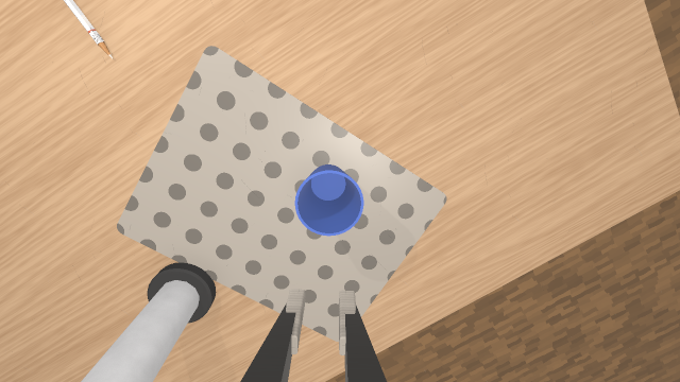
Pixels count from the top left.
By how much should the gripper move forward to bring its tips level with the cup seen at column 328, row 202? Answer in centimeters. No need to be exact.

Roughly 29cm.

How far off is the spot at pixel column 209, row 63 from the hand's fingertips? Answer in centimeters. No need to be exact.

Estimated at 36cm.

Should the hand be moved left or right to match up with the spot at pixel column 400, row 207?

Going by the photo, right.

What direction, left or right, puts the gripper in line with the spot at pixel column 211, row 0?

I'd say left.

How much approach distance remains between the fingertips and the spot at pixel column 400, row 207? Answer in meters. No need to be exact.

Roughly 0.30m ahead of the tips.

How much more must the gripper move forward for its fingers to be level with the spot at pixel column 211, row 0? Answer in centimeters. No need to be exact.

About 30cm.

